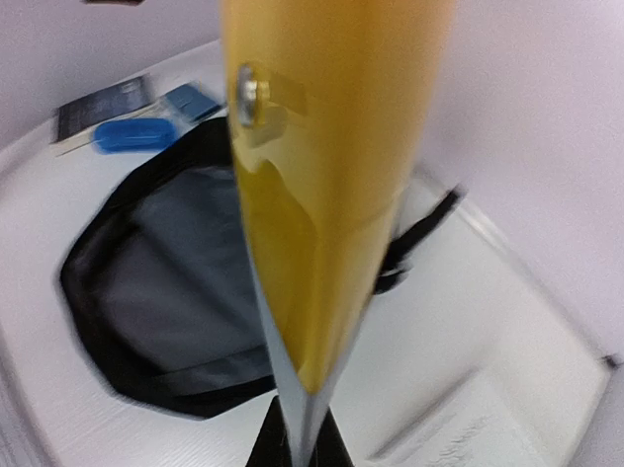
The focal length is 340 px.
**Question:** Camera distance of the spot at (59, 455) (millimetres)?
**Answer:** 278mm

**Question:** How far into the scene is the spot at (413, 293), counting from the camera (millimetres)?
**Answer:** 456mm

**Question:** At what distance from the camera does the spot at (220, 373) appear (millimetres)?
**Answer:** 340mm

